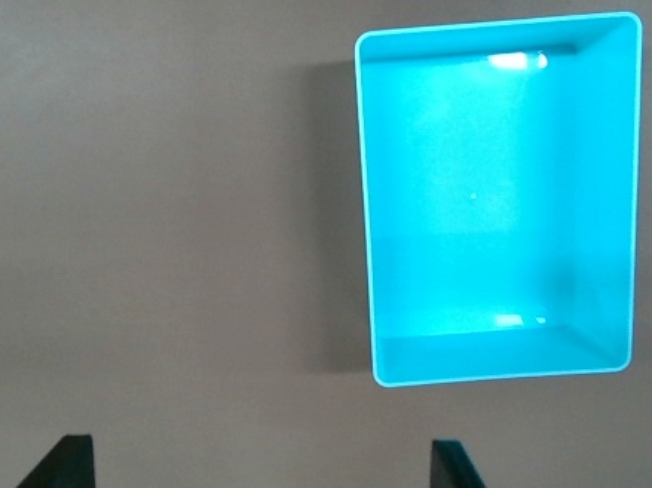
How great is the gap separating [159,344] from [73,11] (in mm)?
361

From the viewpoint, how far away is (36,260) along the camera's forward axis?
61.3 cm

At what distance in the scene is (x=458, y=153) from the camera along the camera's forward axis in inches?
23.34

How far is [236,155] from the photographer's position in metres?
0.596

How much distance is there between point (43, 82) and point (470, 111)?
0.438 m

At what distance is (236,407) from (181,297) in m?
0.140

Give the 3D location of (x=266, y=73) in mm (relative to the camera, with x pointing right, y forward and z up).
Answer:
(-61, 581, 173)

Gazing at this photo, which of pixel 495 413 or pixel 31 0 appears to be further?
pixel 495 413

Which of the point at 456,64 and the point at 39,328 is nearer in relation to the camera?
the point at 456,64

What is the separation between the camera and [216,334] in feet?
2.069

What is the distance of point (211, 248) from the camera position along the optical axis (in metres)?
0.613

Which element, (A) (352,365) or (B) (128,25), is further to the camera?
(A) (352,365)

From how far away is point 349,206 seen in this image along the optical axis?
0.607 metres

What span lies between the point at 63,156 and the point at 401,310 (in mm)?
395

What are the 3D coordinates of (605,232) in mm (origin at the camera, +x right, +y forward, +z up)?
(261, 546, 11)

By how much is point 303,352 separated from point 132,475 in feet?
0.829

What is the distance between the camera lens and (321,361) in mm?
637

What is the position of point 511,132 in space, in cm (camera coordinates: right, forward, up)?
(18.8, 59.0, 11.3)

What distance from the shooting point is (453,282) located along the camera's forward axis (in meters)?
0.617

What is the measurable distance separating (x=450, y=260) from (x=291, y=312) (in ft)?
0.587

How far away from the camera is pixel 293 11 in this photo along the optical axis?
570 mm
